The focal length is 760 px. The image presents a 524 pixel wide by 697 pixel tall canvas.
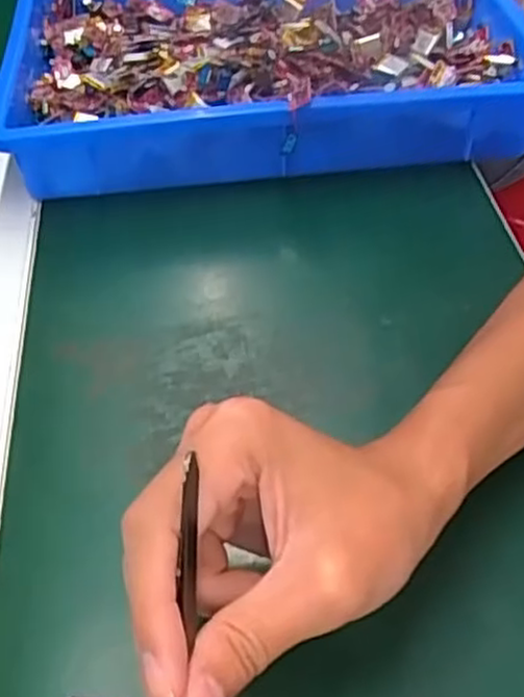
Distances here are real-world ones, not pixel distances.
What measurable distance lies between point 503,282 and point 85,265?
0.256 m

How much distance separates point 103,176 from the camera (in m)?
0.488

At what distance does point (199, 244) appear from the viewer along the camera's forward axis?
0.493 m

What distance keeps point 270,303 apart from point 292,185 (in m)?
0.109

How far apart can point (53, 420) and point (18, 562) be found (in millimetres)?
72

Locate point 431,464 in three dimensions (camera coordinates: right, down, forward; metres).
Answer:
(0.063, 0.043, 0.288)

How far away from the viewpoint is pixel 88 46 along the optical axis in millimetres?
567

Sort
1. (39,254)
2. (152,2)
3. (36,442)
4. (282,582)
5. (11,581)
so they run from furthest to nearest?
(152,2)
(39,254)
(36,442)
(11,581)
(282,582)

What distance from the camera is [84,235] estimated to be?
1.628ft

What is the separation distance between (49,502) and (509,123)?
363 millimetres

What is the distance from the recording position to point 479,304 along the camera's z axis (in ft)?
1.436

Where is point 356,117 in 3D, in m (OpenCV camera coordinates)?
(0.059, -0.145, 0.467)

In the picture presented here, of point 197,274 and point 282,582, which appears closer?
point 282,582

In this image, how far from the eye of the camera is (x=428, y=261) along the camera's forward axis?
0.467 meters

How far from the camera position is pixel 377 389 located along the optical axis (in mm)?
397

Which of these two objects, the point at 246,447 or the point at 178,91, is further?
the point at 178,91

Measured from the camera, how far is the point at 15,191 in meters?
0.489

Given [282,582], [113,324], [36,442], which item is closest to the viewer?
[282,582]

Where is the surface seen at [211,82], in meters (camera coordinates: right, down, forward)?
(-0.033, -0.174, 0.483)

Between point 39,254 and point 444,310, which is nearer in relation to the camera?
point 444,310

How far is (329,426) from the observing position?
1.271 ft

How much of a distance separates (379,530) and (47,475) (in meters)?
0.178

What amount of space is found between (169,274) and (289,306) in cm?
7.9
